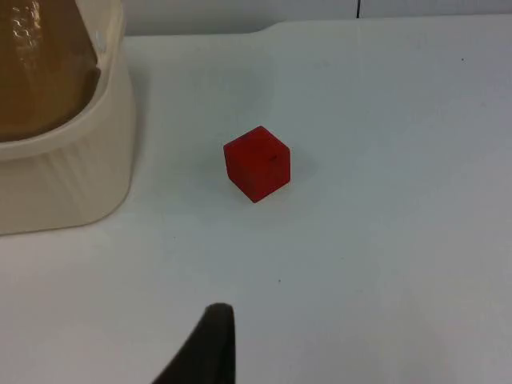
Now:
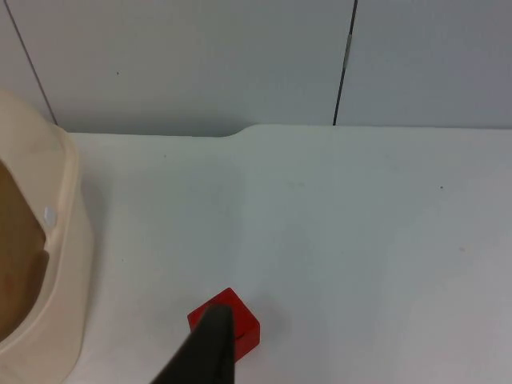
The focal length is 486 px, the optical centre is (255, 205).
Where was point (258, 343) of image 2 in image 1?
[288, 179]
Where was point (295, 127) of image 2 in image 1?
[321, 22]
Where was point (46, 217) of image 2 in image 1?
[97, 38]
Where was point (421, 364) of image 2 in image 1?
[443, 191]
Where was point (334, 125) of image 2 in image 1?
[357, 17]
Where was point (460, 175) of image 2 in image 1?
[482, 51]
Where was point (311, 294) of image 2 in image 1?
[338, 144]
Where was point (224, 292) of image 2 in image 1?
[255, 129]
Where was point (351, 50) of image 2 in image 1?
out of view
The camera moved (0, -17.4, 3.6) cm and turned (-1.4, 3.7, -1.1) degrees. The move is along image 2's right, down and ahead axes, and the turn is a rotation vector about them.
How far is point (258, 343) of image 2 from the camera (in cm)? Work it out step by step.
Match in image 1: (288, 179)
Lens distortion: small
With the camera's turn undone = (288, 179) rotated by (1.4, -3.7, 1.1) degrees = (257, 167)
Parallax in y = 167 - 343 = -176 px
Pixels from centre = 167 - 205 = -38 px
Depth = (focal length * move down - pixels from centre * move ahead) / parallax = (486 * (-17.4) - (-38) * 3.6) / (-176) = (-8456.4 - (-136.8)) / (-176) = -8319.6 / (-176) = 47.3 cm
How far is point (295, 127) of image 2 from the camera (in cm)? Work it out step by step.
Match in image 1: (321, 22)
Lens distortion: small
With the camera's turn undone = (321, 22) rotated by (1.4, -3.7, 1.1) degrees = (293, 11)
Parallax in y = 11 - 127 = -116 px
Pixels from centre = 11 - 205 = -194 px
Depth = (focal length * move down - pixels from centre * move ahead) / parallax = (486 * (-17.4) - (-194) * 3.6) / (-116) = (-8456.4 - (-698.4)) / (-116) = -7758 / (-116) = 66.9 cm
